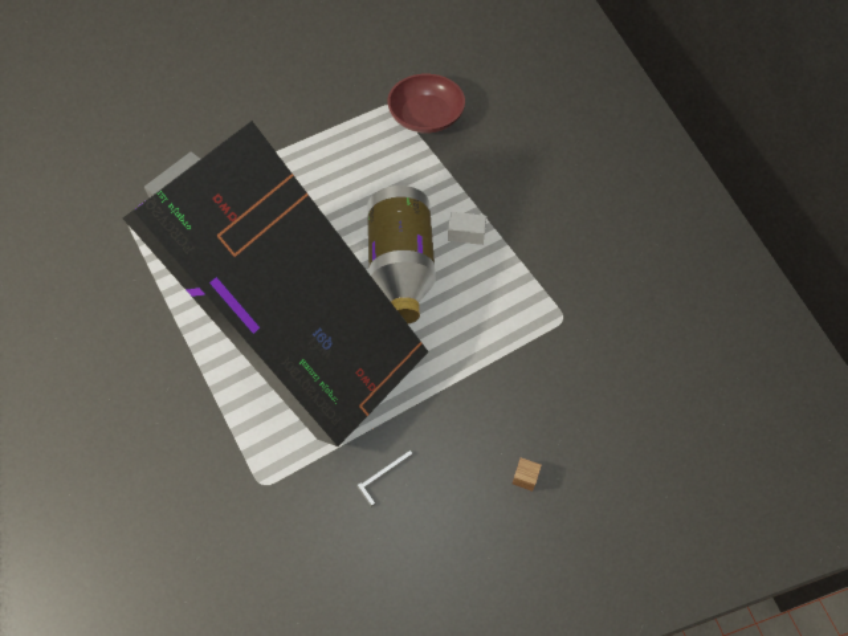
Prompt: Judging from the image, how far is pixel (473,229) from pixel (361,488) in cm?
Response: about 29.5 cm

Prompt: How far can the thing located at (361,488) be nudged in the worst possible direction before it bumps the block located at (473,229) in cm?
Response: about 24.2 cm

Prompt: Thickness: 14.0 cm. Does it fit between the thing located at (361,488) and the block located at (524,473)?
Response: no

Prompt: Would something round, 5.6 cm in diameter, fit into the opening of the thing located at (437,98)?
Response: yes

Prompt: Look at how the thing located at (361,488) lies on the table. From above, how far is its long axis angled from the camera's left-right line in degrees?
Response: about 36 deg

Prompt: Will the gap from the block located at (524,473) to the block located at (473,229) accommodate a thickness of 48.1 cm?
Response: no

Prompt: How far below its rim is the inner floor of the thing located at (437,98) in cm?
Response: about 1.8 cm

